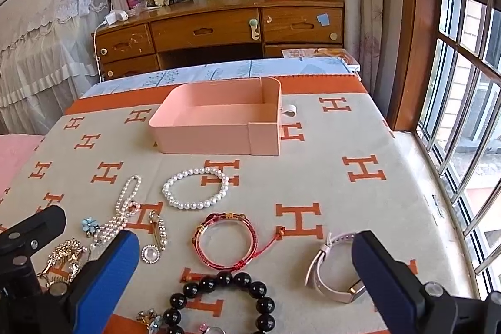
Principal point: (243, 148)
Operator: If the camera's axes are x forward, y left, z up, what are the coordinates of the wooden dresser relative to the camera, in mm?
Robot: (990, 0, 537)
